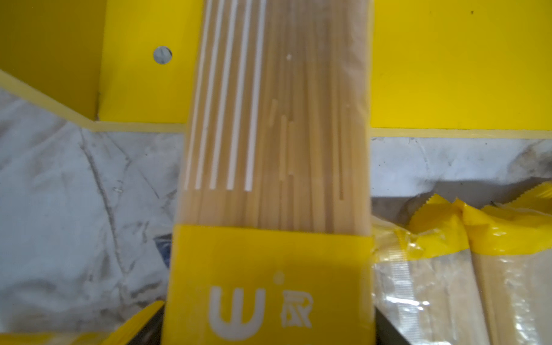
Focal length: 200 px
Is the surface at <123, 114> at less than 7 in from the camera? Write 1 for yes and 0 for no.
1
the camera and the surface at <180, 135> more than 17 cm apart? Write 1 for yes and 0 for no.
0
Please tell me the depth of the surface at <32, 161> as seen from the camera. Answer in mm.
It's roughly 108 mm from the lens.
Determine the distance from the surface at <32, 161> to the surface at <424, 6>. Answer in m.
Straight line: 0.245 m.
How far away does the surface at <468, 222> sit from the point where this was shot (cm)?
The depth is 10.5 cm.
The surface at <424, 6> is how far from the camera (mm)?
Depth: 137 mm.
